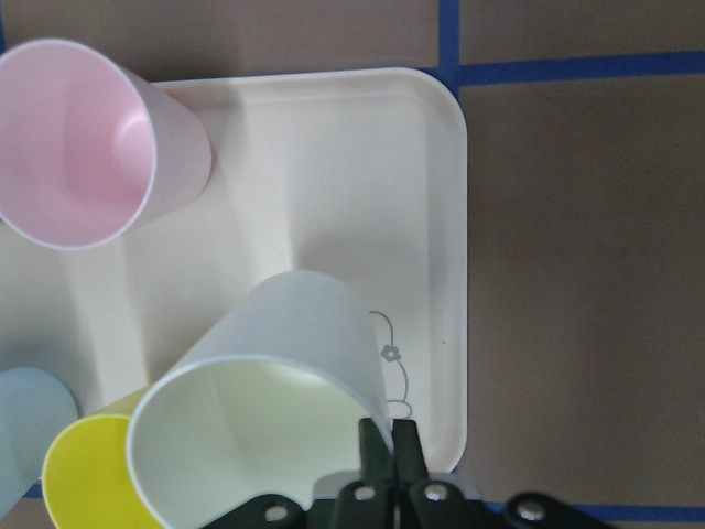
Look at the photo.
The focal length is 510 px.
Who's farther from the camera here, the surface at (30, 422) or the surface at (412, 422)?
[a] the surface at (30, 422)
[b] the surface at (412, 422)
[a] the surface at (30, 422)

Work out how far the surface at (412, 422) is from the surface at (100, 479).
[a] 38.1 centimetres
[b] 17.4 centimetres
[b] 17.4 centimetres

The surface at (100, 479) — depth?
[a] 24.2 centimetres
[b] 11.3 centimetres
[c] 16.5 centimetres
[a] 24.2 centimetres

How far back from the lens is the surface at (605, 99)?
[a] 179.9 centimetres
[b] 26.7 centimetres
[c] 50.5 centimetres
[d] 95.3 centimetres
[b] 26.7 centimetres

what depth is the surface at (665, 144) at
[a] 26.9 centimetres
[b] 12.6 centimetres
[c] 5.9 centimetres
[d] 57.5 centimetres
[a] 26.9 centimetres

The surface at (621, 282) — depth?
[a] 14.5 centimetres
[b] 28.4 centimetres
[b] 28.4 centimetres

Depth reading at the surface at (468, 46)?
[a] 52.3 centimetres
[b] 26.8 centimetres
[b] 26.8 centimetres

